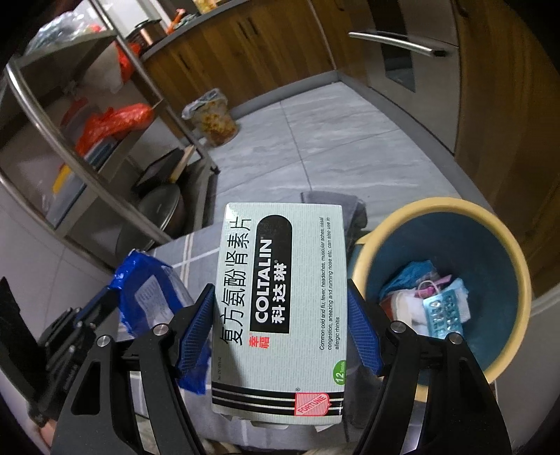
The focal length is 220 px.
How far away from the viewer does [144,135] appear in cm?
102.3

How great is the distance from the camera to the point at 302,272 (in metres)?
0.111

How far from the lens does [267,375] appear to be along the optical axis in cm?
9.1

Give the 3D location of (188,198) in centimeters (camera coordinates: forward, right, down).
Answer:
(78.8, -36.6, -12.8)

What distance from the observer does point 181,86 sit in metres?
1.077

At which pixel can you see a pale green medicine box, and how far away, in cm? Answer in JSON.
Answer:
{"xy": [280, 315], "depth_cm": 10.4}

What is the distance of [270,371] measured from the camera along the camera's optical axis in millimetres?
92

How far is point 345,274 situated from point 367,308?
0.024 m

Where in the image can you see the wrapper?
(140, 284)

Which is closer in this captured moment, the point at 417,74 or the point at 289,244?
the point at 289,244

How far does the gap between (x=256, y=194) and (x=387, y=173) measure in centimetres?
48.8

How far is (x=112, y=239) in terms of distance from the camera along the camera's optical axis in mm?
703

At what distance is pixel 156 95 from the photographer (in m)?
0.644

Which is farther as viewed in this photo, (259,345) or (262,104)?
(262,104)

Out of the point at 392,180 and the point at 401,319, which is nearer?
the point at 401,319

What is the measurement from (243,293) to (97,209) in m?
0.929

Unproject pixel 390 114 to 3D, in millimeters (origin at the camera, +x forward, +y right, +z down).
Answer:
(756, 479, -510)

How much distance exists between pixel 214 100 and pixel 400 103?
36.60 inches

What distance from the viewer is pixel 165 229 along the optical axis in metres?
0.547
